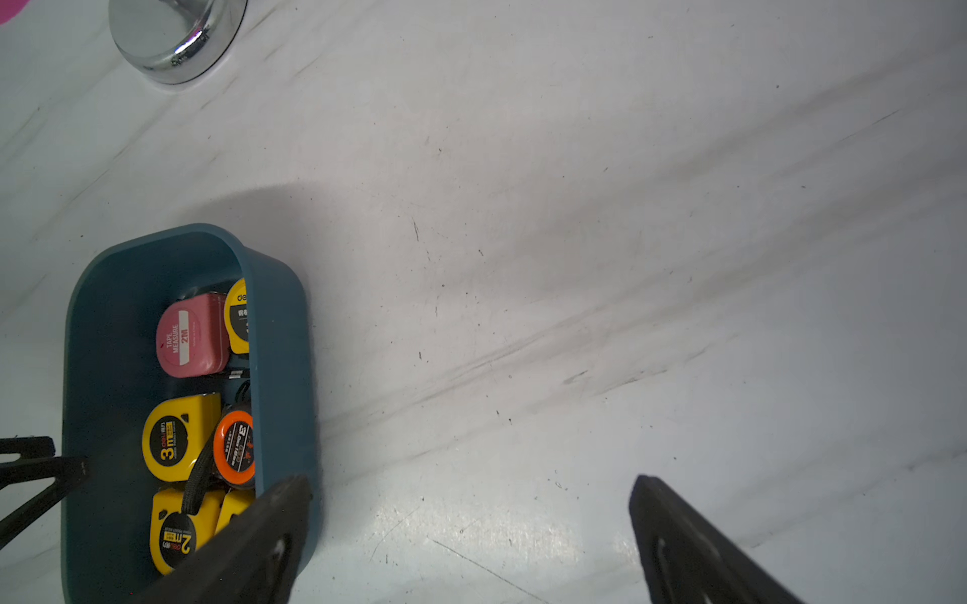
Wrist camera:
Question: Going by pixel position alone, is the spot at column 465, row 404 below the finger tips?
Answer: no

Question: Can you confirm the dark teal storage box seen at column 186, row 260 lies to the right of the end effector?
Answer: no

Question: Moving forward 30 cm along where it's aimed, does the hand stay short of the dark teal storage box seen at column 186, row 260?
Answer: no

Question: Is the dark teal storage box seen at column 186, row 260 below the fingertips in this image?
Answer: no

